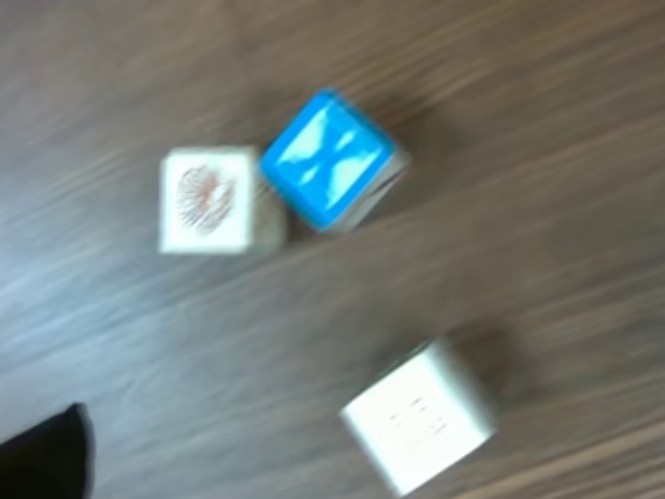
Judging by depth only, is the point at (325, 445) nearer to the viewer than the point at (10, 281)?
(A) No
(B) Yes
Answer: (B)
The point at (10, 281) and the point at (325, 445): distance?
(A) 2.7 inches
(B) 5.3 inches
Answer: (B)
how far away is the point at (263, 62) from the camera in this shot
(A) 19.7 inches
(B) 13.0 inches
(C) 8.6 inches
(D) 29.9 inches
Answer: (C)
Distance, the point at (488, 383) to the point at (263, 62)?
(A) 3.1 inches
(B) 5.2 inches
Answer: (B)
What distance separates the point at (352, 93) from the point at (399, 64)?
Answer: 0.7 inches
